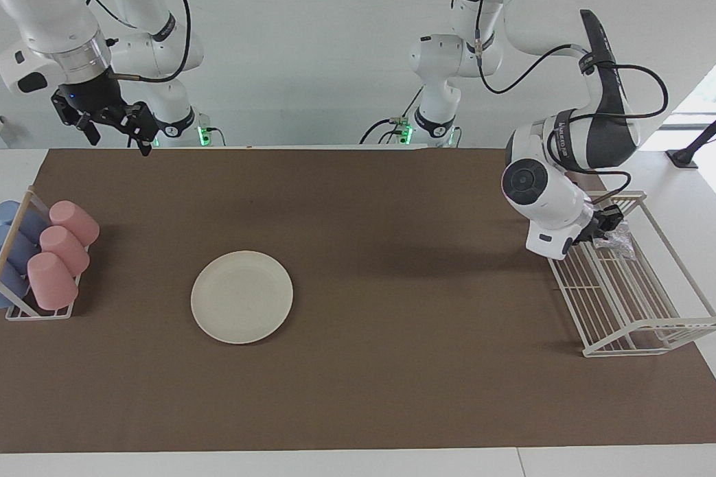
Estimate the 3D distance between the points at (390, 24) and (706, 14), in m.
1.203
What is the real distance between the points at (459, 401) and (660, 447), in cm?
37.8
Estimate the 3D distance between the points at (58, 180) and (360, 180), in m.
0.837
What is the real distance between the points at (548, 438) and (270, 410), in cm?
53.4
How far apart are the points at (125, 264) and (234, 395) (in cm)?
41.7
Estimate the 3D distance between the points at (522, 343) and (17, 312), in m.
1.094
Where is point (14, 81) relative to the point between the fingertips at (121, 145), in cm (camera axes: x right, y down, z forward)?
-3.9, -3.7, -19.9
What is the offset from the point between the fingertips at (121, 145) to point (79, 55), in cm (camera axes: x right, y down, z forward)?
3.4, -7.1, -19.1
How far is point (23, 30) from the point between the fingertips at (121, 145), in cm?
24.0
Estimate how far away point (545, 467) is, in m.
0.774
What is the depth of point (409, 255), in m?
1.040
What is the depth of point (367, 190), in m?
1.162
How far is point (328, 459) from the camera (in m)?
0.775
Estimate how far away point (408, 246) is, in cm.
105.7
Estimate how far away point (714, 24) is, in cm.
165.5
